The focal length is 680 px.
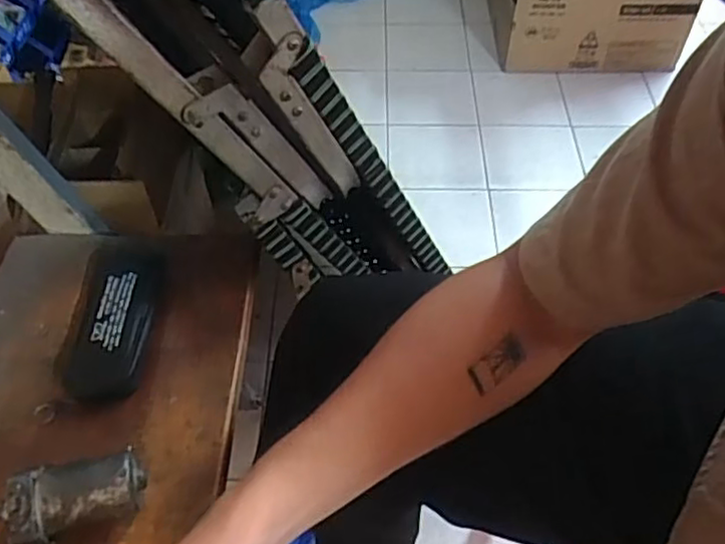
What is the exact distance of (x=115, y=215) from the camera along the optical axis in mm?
888

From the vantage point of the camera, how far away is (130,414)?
1.963 ft

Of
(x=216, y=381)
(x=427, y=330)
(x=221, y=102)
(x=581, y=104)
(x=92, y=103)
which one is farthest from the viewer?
(x=581, y=104)

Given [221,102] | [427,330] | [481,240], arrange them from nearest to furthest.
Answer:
[427,330] < [221,102] < [481,240]

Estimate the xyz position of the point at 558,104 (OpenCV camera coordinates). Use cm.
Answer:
(41.3, -35.3, 142.6)

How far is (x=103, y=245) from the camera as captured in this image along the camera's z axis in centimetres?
72.2

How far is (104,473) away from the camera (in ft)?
1.709

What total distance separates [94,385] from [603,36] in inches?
48.81

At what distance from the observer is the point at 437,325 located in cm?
41.6

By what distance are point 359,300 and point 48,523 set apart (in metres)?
0.286

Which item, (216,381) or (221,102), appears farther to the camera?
(216,381)

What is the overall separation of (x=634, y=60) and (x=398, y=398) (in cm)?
129.4

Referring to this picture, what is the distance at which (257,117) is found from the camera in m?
0.537

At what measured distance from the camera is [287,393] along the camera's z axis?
0.554 metres

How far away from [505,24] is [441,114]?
0.887 feet

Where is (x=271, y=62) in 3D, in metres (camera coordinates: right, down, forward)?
(-0.067, -0.154, 0.500)

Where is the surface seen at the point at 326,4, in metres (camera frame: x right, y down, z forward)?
(-0.091, -0.673, 1.703)

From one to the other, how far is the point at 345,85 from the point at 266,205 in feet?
3.252

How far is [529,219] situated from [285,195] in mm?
759

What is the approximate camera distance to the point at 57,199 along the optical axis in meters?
0.705

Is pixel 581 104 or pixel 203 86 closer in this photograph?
pixel 203 86

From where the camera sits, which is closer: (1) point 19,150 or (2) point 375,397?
(2) point 375,397

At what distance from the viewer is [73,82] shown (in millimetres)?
1027
